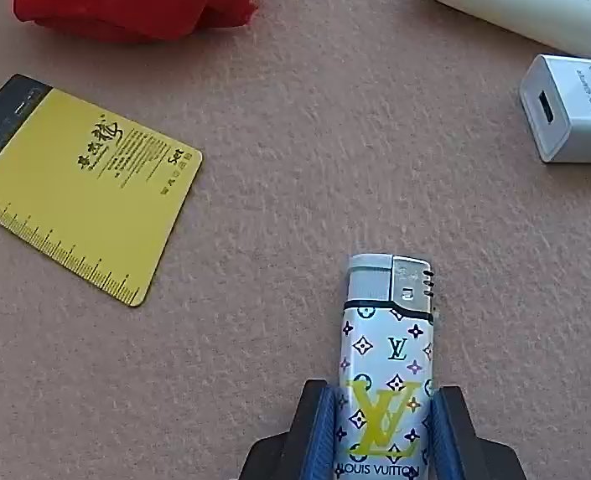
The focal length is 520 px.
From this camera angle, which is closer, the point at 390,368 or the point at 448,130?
the point at 390,368

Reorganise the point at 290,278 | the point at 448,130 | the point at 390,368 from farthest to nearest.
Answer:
1. the point at 448,130
2. the point at 290,278
3. the point at 390,368

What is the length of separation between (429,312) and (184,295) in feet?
0.207

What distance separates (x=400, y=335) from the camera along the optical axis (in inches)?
4.67

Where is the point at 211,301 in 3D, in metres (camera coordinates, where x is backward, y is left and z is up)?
(-0.133, 0.022, -0.016)

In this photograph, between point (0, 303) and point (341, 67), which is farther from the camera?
point (341, 67)

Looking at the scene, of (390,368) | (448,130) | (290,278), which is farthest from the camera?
(448,130)

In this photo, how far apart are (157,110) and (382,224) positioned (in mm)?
80

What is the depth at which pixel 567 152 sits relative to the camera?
5.66 inches

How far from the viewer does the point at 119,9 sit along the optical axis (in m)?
0.145

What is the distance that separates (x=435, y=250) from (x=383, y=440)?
0.056 m

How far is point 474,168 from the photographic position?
0.151 meters

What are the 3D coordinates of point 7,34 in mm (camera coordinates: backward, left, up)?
(-174, 120, 82)

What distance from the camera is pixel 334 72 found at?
0.539 feet

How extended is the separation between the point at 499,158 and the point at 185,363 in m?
0.111

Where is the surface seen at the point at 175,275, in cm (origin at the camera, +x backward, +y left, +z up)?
(-13.5, 3.2, -0.9)

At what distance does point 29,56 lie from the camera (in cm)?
16.8

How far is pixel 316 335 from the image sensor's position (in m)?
0.129

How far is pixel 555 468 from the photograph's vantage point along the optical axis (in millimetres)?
114

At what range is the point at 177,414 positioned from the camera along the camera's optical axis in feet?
0.396

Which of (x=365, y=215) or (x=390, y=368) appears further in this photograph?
(x=365, y=215)

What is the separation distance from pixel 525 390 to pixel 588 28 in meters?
0.131

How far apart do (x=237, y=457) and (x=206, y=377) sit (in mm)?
21
